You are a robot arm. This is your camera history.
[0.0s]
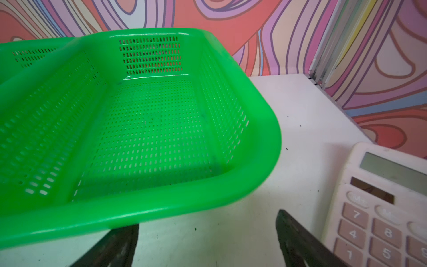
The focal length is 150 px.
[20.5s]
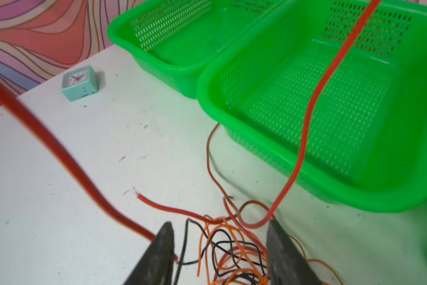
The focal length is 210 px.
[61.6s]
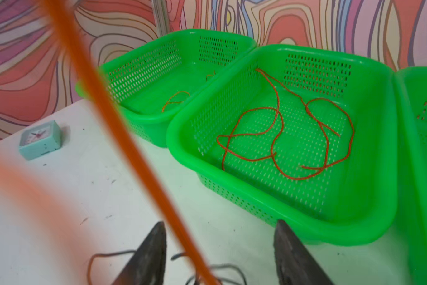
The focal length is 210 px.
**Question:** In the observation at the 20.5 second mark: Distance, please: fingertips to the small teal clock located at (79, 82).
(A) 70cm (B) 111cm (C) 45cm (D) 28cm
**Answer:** C

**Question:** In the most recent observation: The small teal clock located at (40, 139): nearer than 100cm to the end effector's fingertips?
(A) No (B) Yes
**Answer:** B

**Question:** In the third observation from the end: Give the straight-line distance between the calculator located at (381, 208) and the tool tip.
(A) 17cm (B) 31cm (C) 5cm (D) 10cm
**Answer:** A

